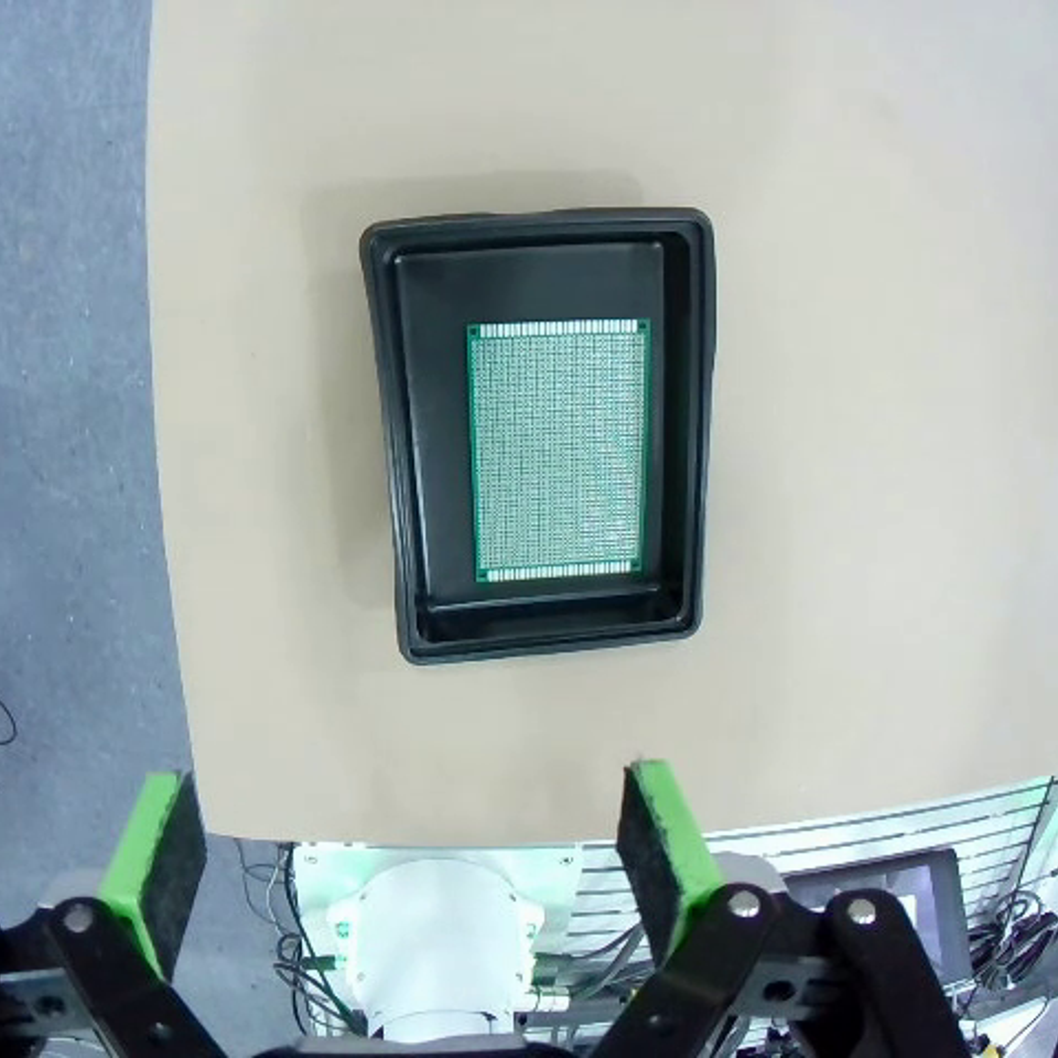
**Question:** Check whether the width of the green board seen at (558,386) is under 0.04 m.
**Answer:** No.

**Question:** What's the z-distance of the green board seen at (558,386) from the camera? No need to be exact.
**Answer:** Roughly 13 in.

